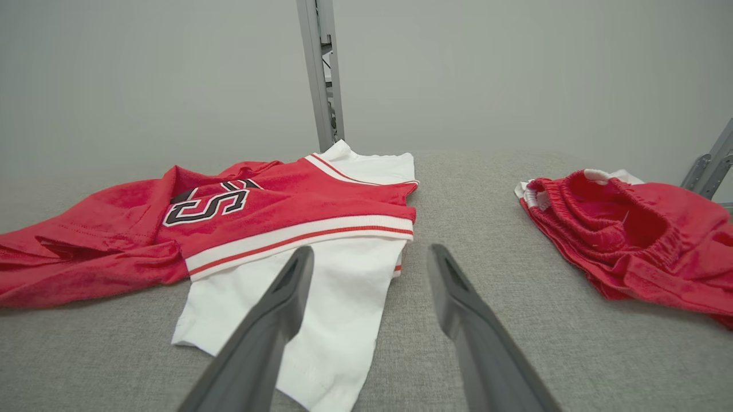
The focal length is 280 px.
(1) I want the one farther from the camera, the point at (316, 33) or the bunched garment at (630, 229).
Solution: the point at (316, 33)
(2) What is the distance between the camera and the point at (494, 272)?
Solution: 21.1 cm
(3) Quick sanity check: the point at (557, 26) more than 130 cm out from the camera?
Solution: no
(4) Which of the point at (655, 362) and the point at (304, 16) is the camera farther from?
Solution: the point at (304, 16)
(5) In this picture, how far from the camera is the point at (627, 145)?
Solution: 69.3 cm
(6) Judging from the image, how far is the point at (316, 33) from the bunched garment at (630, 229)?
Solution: 63.9 cm
